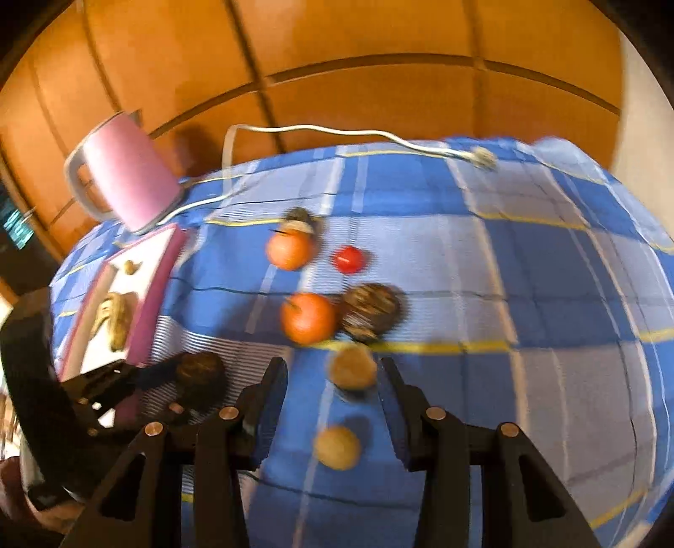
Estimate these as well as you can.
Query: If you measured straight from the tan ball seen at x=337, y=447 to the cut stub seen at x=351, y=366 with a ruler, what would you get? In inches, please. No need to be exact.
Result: Around 2 in.
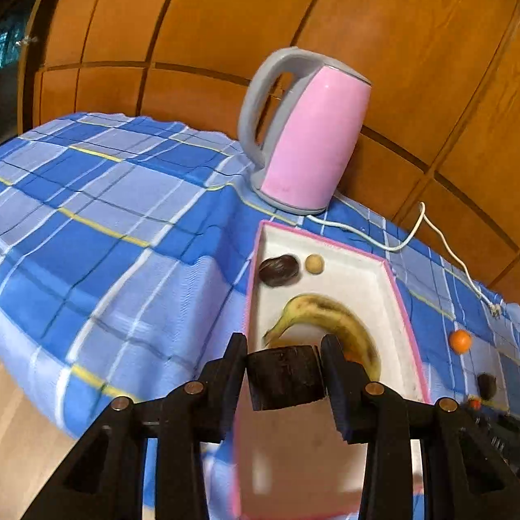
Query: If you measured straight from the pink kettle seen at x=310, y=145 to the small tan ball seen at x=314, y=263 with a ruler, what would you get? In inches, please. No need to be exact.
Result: Around 6 in.
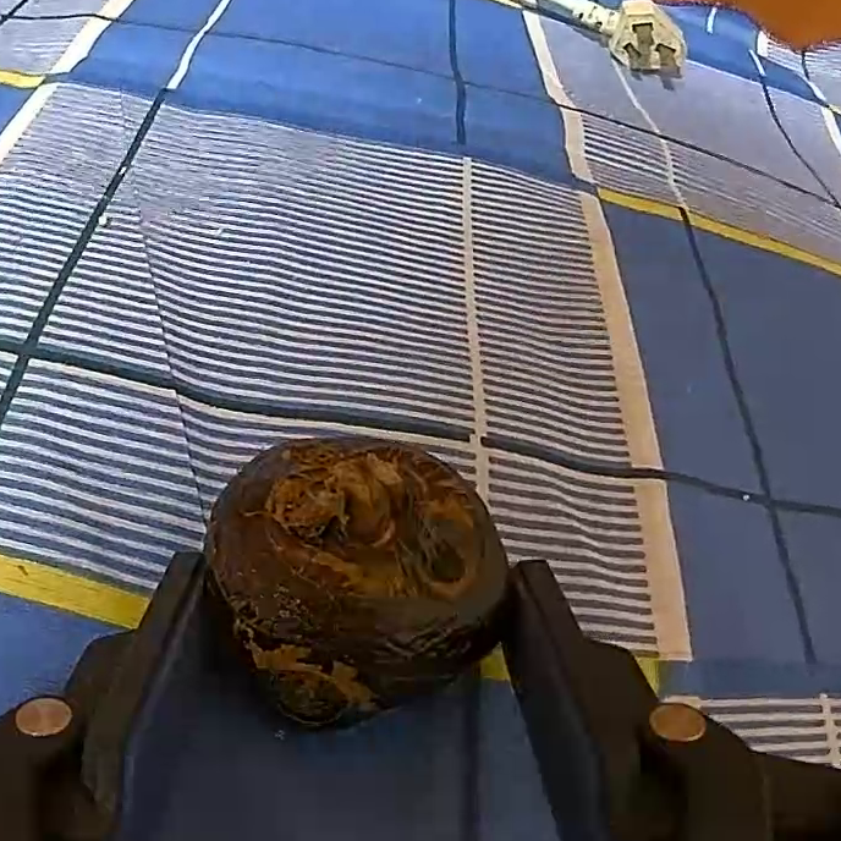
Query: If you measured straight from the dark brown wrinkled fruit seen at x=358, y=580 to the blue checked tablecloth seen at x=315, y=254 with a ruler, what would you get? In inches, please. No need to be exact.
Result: Around 4 in.
